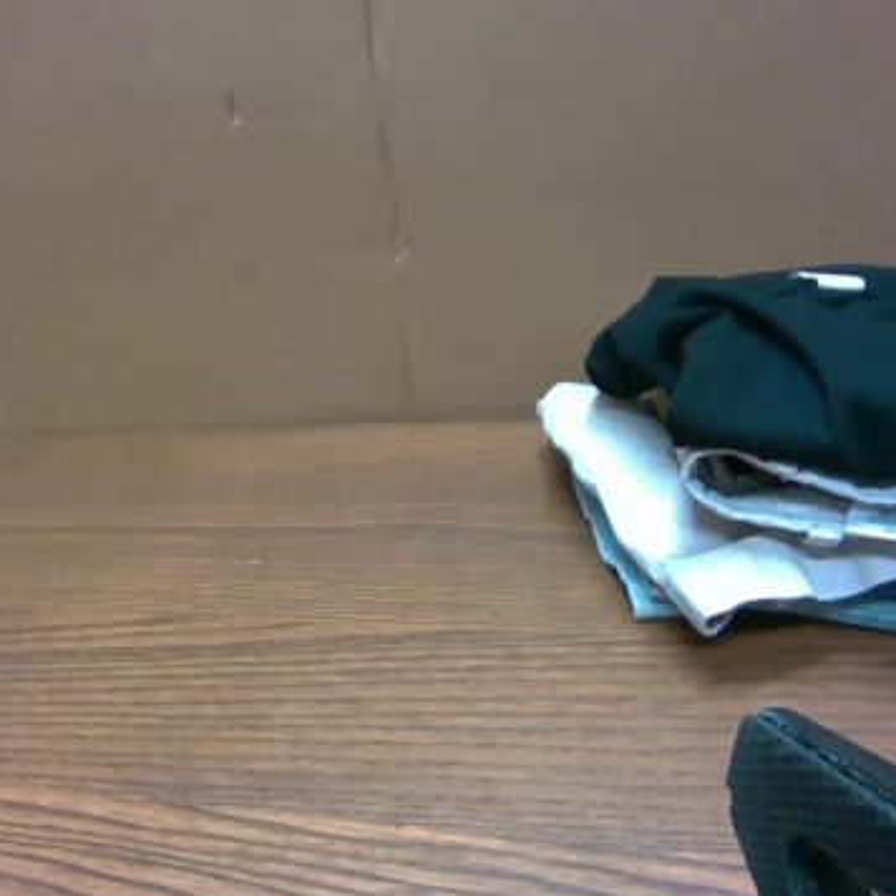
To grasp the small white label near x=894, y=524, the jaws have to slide right.
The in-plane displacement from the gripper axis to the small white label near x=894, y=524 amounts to 214 mm right and 88 mm down.
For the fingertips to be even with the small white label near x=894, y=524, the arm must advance 207 mm.
